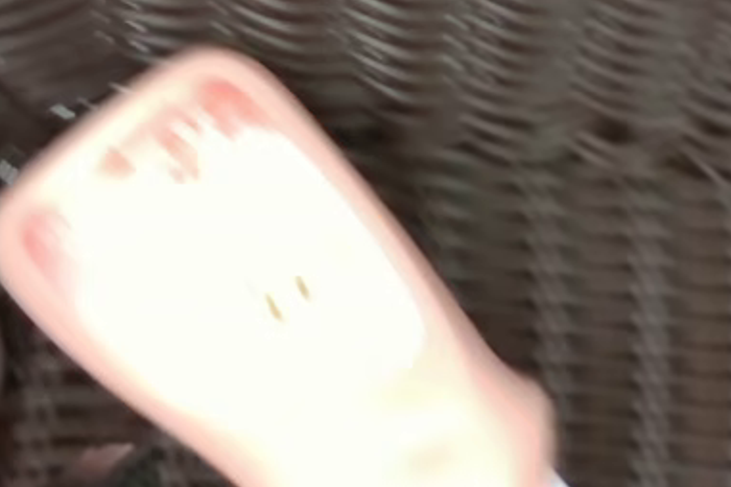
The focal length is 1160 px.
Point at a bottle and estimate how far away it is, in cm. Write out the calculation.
Position in the image: (194, 242)
Edge pixels: (220, 471), (440, 282)
Apparent size = sqrt((440 - 220)^2 + (471 - 282)^2) = 290 px
Real size ≈ 4.7 cm
Depth = focal length * real size / apparent size = 1160 * 4.7 / 290 = 18.8 cm
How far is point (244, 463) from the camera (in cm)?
18.4
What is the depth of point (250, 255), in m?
0.185
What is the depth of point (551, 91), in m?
0.221
